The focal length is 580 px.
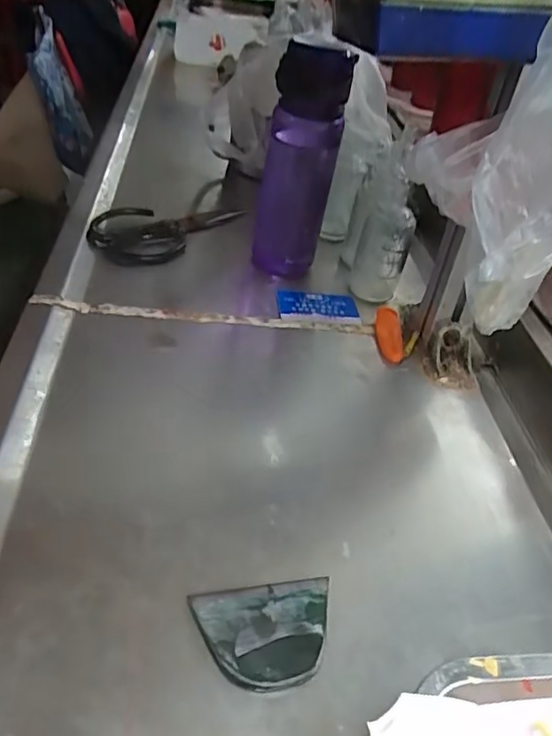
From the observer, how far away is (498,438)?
0.554 m

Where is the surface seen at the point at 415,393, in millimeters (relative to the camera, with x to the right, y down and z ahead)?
(132, 24, 551)

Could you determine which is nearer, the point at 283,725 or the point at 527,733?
the point at 527,733

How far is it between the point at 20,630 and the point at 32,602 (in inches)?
0.66

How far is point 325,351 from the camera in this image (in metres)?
0.565

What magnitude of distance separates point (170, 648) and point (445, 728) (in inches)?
5.86

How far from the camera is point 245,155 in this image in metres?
0.752

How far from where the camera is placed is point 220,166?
0.831 metres

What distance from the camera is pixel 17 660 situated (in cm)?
30.5

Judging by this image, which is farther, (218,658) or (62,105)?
(62,105)

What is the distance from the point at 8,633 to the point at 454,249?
0.441 meters

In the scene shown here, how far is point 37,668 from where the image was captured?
11.93 inches

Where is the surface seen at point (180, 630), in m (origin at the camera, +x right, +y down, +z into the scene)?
(-0.054, 0.149, 0.331)

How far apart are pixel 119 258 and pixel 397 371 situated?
0.318m

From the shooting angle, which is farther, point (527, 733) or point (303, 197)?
point (303, 197)

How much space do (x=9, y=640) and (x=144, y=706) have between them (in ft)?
0.266

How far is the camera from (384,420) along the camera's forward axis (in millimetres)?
579

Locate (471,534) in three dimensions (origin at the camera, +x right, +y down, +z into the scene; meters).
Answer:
(0.201, 0.171, 0.601)

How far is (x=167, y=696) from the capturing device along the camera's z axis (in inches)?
11.99

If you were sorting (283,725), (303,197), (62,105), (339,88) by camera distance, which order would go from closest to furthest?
(283,725) → (339,88) → (303,197) → (62,105)

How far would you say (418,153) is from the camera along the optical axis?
0.397 meters

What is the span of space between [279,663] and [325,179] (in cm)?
44.1

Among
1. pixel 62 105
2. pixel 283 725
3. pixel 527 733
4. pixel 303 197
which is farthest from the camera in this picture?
pixel 62 105
